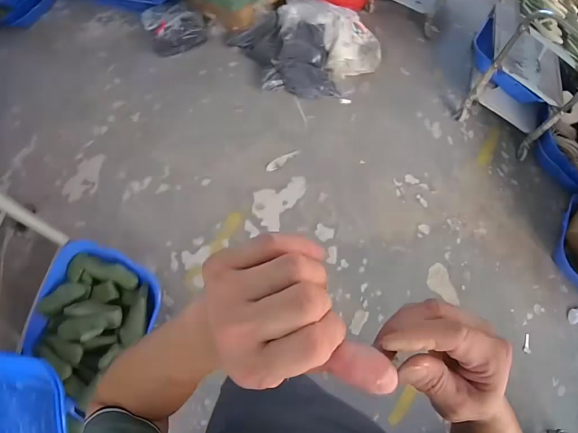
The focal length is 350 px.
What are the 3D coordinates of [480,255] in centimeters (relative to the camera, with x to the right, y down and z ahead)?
(87.3, 15.0, 141.8)

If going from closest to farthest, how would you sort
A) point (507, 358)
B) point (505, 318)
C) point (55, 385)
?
point (507, 358), point (55, 385), point (505, 318)

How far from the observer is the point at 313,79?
1.629 meters

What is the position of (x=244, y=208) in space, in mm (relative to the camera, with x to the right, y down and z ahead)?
(-182, -33, 1447)

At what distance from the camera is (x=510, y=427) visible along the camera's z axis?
22.3 cm

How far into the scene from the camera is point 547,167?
58.17 inches

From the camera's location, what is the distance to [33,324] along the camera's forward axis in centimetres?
106.7

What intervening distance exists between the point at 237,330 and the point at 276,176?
1.388 meters

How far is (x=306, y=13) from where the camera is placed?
1559 mm

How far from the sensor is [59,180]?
1484 millimetres

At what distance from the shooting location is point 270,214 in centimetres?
145.3

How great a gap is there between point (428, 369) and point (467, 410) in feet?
0.156

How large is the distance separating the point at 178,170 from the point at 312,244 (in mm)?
1429

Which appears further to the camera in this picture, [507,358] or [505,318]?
[505,318]

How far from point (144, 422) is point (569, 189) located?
1.955 metres

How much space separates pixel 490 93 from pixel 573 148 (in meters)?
0.526

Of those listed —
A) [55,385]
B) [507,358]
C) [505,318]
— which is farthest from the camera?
[505,318]

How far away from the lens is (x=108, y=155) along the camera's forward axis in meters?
1.516

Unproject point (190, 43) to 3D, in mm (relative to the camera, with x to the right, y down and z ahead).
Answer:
(-506, -945, 1663)

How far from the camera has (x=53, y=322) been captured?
112.2 cm

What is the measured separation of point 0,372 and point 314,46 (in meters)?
2.012
